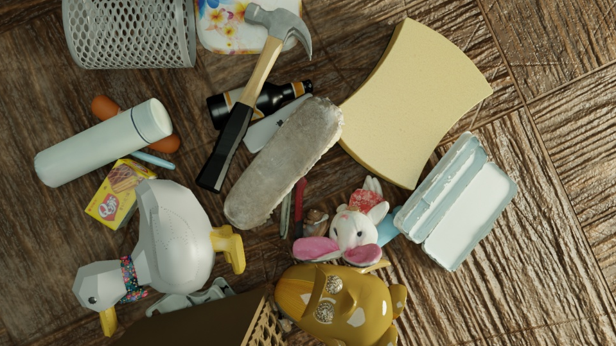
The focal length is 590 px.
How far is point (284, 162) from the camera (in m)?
0.949
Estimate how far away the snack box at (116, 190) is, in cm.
98.7
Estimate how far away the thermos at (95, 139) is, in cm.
96.5
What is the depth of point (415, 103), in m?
0.983
